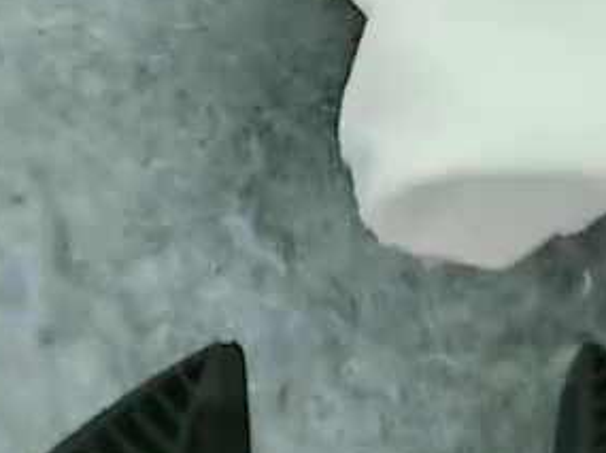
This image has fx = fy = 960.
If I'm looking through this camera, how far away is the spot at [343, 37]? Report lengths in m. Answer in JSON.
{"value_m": 0.162}

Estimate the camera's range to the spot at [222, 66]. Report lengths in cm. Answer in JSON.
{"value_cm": 16.5}

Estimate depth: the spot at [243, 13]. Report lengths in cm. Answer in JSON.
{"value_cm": 16.4}

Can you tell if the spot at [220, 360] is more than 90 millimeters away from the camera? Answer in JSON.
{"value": true}

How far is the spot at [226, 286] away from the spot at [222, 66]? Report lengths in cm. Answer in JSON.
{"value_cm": 3.8}

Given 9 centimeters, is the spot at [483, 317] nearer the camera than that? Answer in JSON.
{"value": false}

